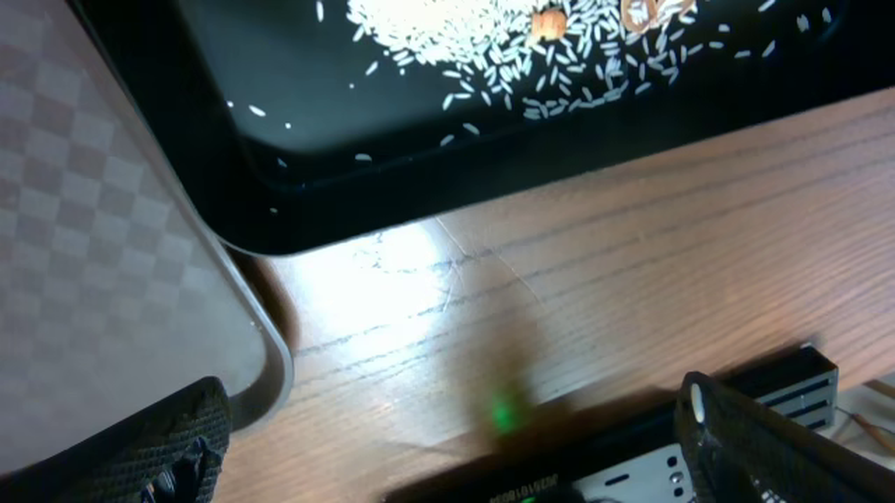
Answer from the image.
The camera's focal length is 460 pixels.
Which side would I find the black tray at (x=284, y=194) on relative to my fingers, left or right? Reply in plain English.
Going by the photo, left.
Determine if the end effector, advanced 0.24 m along its pointing direction, would still be short of the black tray at (x=284, y=194). (Y/N)
N.
